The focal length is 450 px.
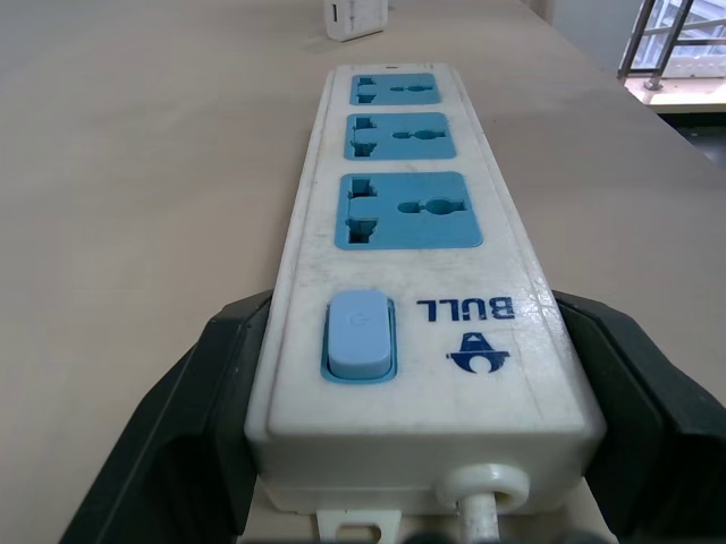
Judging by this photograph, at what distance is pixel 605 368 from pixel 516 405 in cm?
1.5

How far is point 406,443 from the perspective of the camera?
0.228ft

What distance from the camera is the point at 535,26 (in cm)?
35.3

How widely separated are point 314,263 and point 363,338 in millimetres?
26

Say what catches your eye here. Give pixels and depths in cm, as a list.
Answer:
- strip (410,227): 10.5 cm

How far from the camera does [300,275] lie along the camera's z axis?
0.094m

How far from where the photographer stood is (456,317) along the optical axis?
8.4 cm

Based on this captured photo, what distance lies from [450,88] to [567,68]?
160 millimetres

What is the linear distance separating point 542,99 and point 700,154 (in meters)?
0.084

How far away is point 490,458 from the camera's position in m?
0.071

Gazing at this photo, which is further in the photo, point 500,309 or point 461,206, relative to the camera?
point 461,206

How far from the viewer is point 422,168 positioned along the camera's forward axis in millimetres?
126

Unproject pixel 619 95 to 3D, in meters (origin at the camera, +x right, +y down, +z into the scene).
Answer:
(0.146, -0.102, 0.251)

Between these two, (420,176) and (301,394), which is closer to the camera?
(301,394)

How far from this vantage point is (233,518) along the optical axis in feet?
0.219

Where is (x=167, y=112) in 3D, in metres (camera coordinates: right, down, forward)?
(-0.107, -0.088, 0.241)

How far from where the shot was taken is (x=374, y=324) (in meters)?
0.079

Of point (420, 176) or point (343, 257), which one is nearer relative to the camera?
point (343, 257)
